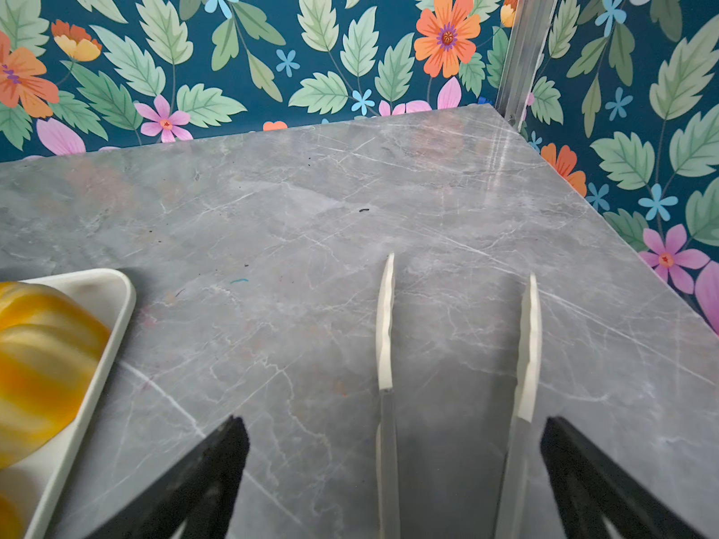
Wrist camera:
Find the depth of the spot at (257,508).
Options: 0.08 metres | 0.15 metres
0.15 metres

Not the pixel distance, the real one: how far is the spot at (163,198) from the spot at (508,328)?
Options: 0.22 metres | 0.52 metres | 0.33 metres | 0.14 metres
0.33 metres

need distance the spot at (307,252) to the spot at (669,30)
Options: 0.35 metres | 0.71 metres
0.35 metres

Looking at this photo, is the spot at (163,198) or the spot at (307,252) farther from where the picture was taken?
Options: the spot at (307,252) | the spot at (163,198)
the spot at (163,198)

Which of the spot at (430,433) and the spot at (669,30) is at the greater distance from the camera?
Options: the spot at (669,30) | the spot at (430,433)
the spot at (669,30)

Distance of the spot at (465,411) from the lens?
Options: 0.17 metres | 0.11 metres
0.17 metres

